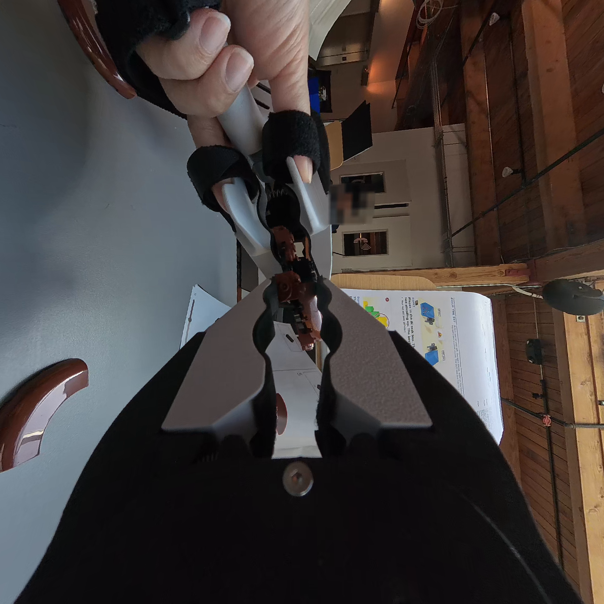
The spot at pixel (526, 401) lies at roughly 3.42 m from the camera.
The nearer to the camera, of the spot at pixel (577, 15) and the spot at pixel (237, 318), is the spot at pixel (237, 318).
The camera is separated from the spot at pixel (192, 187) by 0.28 m.
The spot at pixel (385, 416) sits 0.07 m from the camera.
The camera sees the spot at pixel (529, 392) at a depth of 3.33 m.
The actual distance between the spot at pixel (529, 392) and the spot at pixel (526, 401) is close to 0.18 m.
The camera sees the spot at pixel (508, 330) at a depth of 3.69 m.
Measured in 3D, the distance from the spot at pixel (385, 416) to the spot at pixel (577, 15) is 4.71 m.
